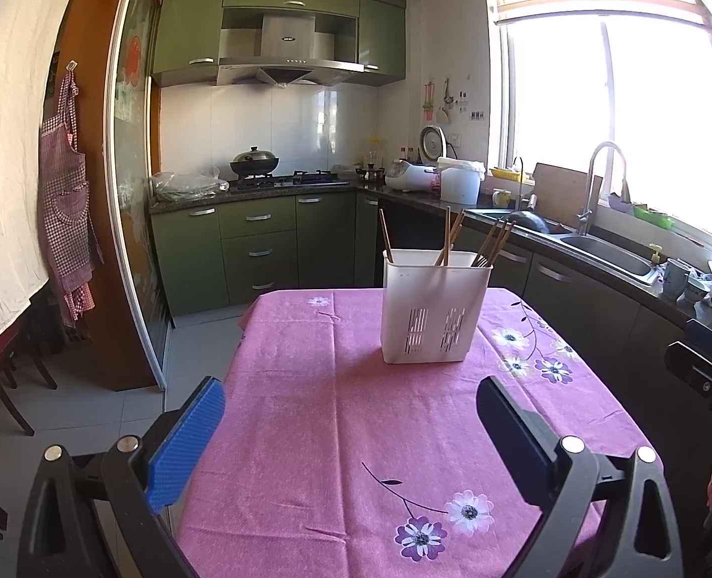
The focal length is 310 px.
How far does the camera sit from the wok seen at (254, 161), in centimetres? Roughly 170 centimetres from the viewpoint.
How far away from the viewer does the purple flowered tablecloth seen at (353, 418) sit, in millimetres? 347 millimetres from the camera.
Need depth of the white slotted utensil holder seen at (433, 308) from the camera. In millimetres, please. The depth is 401 millimetres.
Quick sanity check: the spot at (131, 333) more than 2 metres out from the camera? no
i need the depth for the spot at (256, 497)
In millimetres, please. Estimated at 238 millimetres.
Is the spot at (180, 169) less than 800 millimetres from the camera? no
